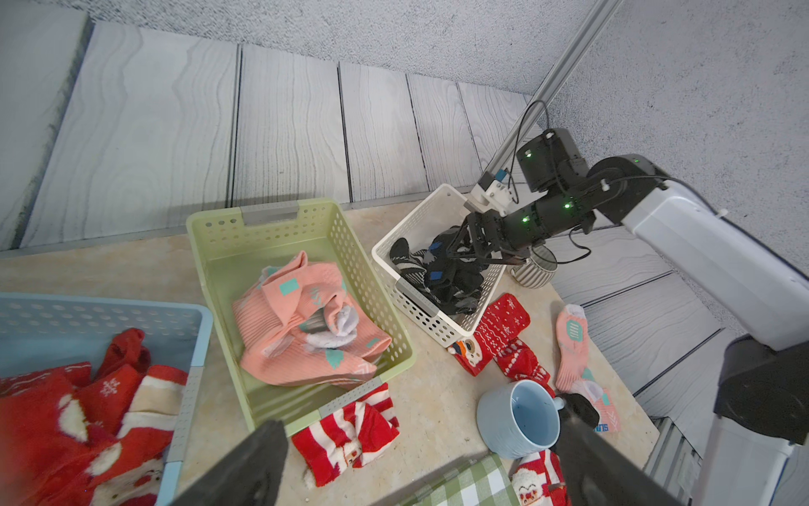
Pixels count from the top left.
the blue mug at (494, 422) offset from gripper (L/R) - right by 12.1cm
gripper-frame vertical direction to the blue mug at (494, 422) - down
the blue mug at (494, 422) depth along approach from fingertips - 22.1cm
